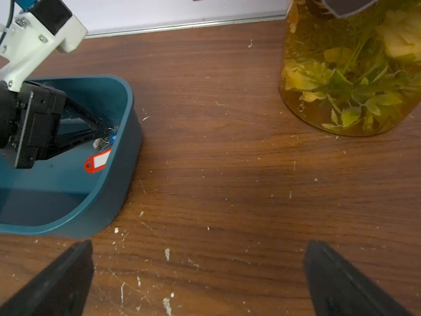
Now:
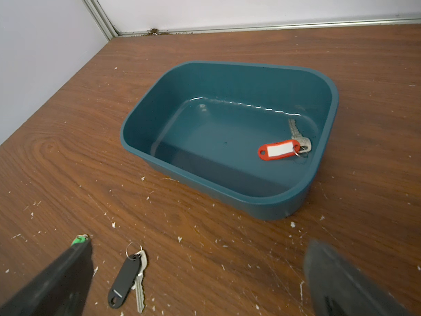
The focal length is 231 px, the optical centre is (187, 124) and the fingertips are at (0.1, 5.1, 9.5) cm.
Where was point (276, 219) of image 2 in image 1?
[100, 230]
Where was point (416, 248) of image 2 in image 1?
[207, 212]
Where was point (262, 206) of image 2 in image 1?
[68, 224]
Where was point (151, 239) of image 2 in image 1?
out of view
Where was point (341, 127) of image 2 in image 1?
[158, 123]
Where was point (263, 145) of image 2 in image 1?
[90, 157]
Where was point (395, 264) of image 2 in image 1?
[193, 232]
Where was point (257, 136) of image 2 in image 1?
[84, 150]
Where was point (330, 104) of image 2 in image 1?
[126, 106]
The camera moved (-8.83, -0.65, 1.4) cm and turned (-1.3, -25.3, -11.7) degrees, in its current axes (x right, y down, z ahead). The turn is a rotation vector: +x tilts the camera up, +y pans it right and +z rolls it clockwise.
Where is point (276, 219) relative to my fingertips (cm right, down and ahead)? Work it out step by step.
Match in image 1: (100, 230)
Lens distortion: small
With the camera's turn undone = (100, 230) rotated by (1.3, 25.3, 11.7) degrees = (188, 208)
Shift in x = 188 - 276 = -88 px
Pixels from centre = 188 - 187 = 1 px
Depth = (focal length * move right - pixels from centre * move ahead) / shift = (231 * (-8.83) - 1 * 1.4) / (-88) = (-2039.73 - 1.4) / (-88) = -2041.13 / (-88) = 23.2 cm
Right of the camera: about 8.9 cm
Down from the camera: about 8.8 cm
Offset = (right, down, depth) - fingertips = (8.9, 8.8, 23.2) - (0.1, 5.1, 9.5) = (8.8, 3.7, 13.7) cm
Between the fingers? no
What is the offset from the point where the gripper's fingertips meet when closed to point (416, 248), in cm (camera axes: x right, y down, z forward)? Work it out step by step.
Match in image 1: (207, 212)
Lens distortion: small
With the camera's turn undone = (207, 212) rotated by (1.3, 25.3, 11.7) degrees = (298, 231)
Shift in x = 298 - 416 = -118 px
Pixels from centre = 298 - 187 = 111 px
Depth = (focal length * move right - pixels from centre * move ahead) / shift = (231 * (-8.83) - 111 * 1.4) / (-118) = (-2039.73 - 155.4) / (-118) = -2195.13 / (-118) = 18.6 cm
Right of the camera: about 18.5 cm
Down from the camera: about 9.4 cm
Offset = (right, down, depth) - fingertips = (18.5, 9.4, 18.6) - (0.1, 5.1, 9.5) = (18.4, 4.3, 9.1) cm
Between the fingers? no
